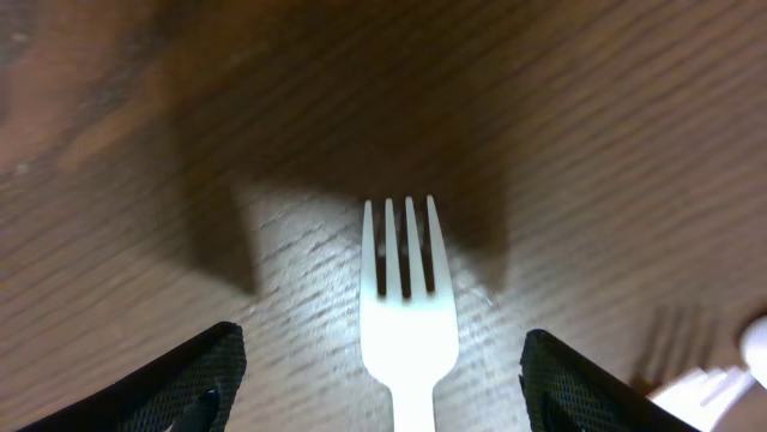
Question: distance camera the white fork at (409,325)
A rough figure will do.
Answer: 10 cm.

